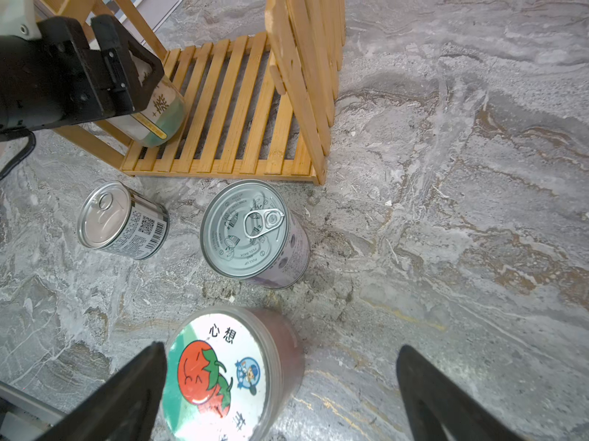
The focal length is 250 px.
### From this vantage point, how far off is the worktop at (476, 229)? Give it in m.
about 0.224 m

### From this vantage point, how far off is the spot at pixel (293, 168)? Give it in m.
about 0.264 m

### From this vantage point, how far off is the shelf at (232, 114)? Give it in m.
about 0.334 m

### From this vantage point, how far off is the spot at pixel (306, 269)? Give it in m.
about 0.250 m

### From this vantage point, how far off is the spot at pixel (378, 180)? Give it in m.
about 0.259 m

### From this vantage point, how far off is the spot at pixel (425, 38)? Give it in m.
about 0.296 m

